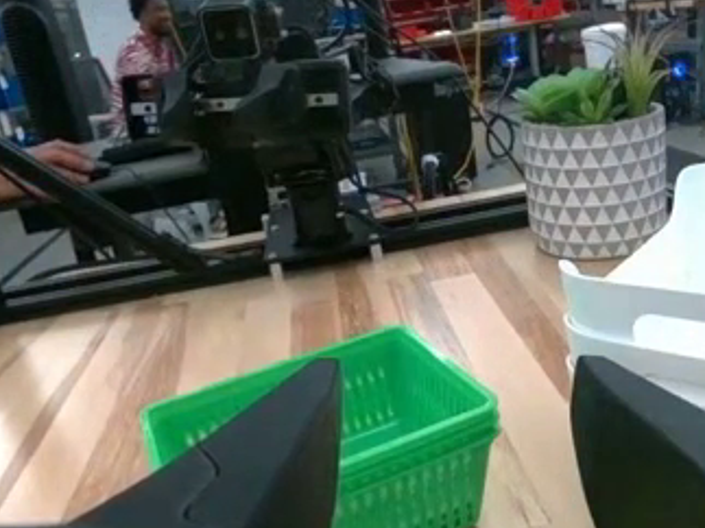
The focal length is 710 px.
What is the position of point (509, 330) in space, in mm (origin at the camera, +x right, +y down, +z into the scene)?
(123, 52, 542)

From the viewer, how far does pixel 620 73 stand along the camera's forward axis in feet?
2.175

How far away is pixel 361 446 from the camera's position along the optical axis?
43.1 centimetres

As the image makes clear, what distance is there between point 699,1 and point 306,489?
4.265 meters

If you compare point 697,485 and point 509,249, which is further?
point 509,249

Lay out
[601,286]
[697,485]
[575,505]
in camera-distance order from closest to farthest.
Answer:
[697,485] → [601,286] → [575,505]

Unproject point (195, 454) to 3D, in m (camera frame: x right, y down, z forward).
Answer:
(-0.016, 0.020, 0.073)

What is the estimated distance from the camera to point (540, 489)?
14.79 inches

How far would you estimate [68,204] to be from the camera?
2.454 ft

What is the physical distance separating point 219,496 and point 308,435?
18 millimetres

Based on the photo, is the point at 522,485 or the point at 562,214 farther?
the point at 562,214

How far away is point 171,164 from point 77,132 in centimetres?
63.3

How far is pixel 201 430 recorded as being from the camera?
39.4 cm

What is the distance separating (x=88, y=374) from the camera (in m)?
0.610

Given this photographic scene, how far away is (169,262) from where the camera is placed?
0.792 meters

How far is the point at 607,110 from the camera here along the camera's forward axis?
0.662 meters

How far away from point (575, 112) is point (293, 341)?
34.5 cm

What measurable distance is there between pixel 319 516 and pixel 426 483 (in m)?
0.257

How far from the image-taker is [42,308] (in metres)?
0.770

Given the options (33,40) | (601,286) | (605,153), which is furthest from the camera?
(33,40)

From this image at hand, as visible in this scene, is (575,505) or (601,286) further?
(575,505)

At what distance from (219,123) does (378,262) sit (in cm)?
23.2

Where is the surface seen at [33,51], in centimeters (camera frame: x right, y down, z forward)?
(-74.5, -49.9, 168.4)
